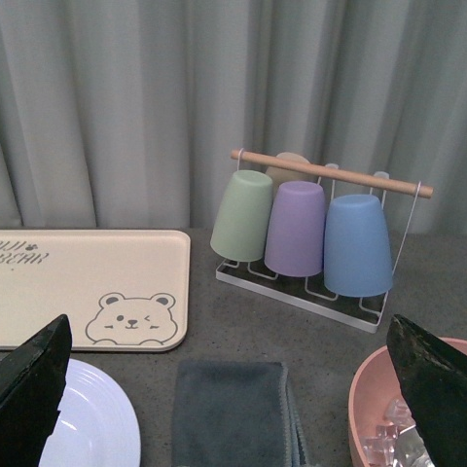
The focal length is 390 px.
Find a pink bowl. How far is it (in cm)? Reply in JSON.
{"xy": [363, 403], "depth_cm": 32.3}
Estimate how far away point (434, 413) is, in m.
0.083
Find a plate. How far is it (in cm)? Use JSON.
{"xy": [97, 432], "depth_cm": 35.3}
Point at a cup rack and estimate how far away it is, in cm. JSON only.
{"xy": [307, 294], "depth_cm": 52.8}
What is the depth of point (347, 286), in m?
0.448
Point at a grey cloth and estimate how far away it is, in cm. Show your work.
Position in the image: (233, 413)
Opposite edges: (173, 413), (296, 413)
Size in pixels = 296 − 173 = 123 px
Actual size ≈ 11.8 cm
Distance = focal length × actual size ÷ size in pixels = 390 × 11.8 ÷ 123 = 37.4 cm
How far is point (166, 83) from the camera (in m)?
0.585
